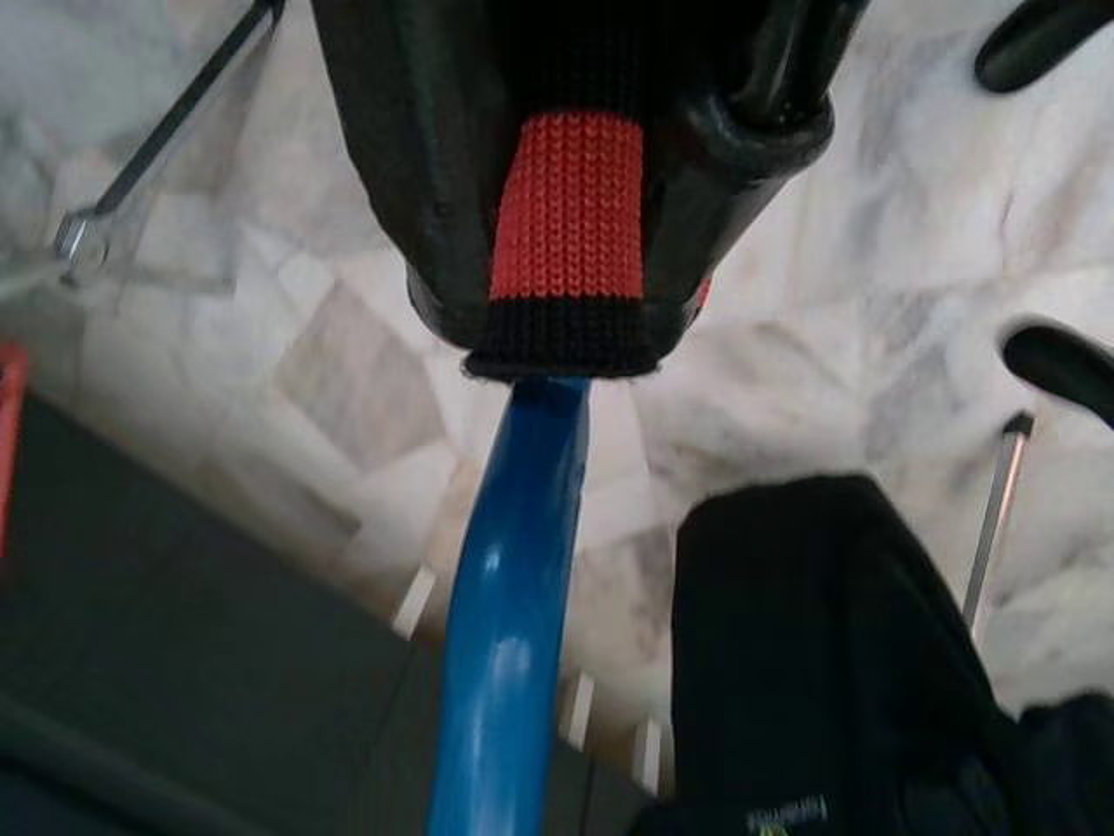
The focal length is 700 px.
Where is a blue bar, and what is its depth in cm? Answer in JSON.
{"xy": [516, 561], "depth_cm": 7.8}
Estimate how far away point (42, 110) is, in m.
0.919
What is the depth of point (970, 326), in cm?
86.9
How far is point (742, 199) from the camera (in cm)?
6.5
